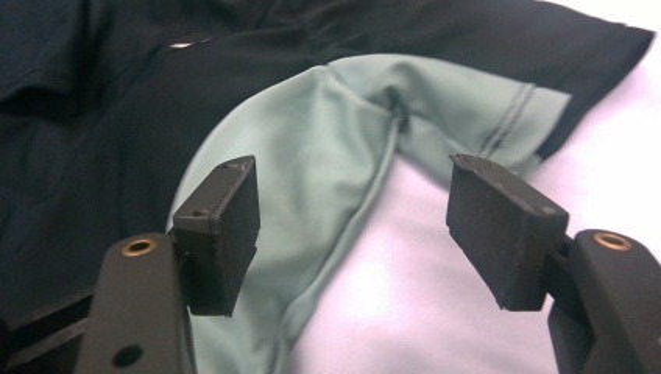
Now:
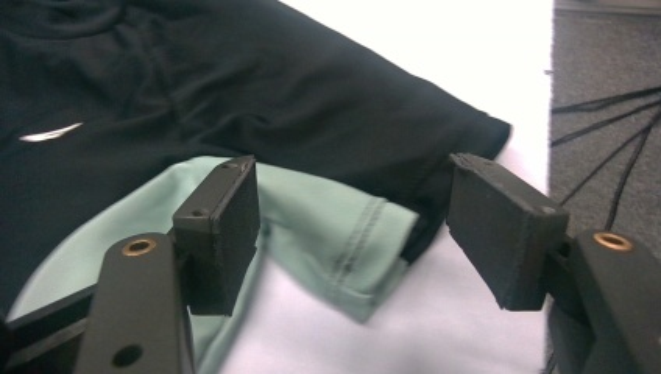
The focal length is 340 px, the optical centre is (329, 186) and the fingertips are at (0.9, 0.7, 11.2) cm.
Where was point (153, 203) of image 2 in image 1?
[299, 93]
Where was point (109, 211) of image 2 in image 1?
[265, 91]
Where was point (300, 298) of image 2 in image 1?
[433, 191]
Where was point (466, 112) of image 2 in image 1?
[601, 25]
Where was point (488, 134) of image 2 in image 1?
[629, 42]
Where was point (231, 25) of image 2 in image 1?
out of view
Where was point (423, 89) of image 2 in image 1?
[550, 11]
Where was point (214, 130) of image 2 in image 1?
[346, 41]
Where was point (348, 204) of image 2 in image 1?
[500, 85]
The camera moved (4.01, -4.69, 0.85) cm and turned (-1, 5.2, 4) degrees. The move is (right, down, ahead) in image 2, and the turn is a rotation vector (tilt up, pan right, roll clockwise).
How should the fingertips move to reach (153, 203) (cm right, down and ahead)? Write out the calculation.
Match in image 1: (299, 93)
Lens distortion: small
Corrected for the turn = (299, 93) rotated by (1, -5.2, -4) degrees = (261, 89)
Disparity in y = 89 - 203 = -114 px
Pixels from centre = 89 - 186 = -97 px
Depth = (focal length * move down - pixels from centre * move ahead) / disparity = (340 * (-4.69) - (-97) * 0.85) / (-114) = (-1594.6 - (-82.45)) / (-114) = -1512.15 / (-114) = 13.3 cm
Right of the camera = (x - centre x) * depth / focal length = (153 - 329) * 13.3 / 340 = -6.9 cm
Down from the camera = (y - centre y) * depth / focal length = (203 - 186) * 13.3 / 340 = 0.7 cm
Offset = (right, down, depth) - fingertips = (-6.9, 0.7, 13.3) - (0.9, 0.7, 11.2) = (-7.8, 0.0, 2.1) cm
Between the fingers? no
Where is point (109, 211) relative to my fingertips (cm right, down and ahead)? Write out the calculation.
Match in image 1: (265, 91)
Lens distortion: small
Corrected for the turn = (265, 91) rotated by (1, -5.2, -4) degrees = (225, 88)
Disparity in y = 88 - 211 = -123 px
Pixels from centre = 88 - 186 = -98 px
Depth = (focal length * move down - pixels from centre * move ahead) / disparity = (340 * (-4.69) - (-98) * 0.85) / (-123) = (-1594.6 - (-83.3)) / (-123) = -1511.3 / (-123) = 12.3 cm
Right of the camera = (x - centre x) * depth / focal length = (109 - 329) * 12.3 / 340 = -8.0 cm
Down from the camera = (y - centre y) * depth / focal length = (211 - 186) * 12.3 / 340 = 0.9 cm
Offset = (right, down, depth) - fingertips = (-8.0, 0.9, 12.3) - (0.9, 0.7, 11.2) = (-8.9, 0.2, 1.1) cm
Between the fingers? no
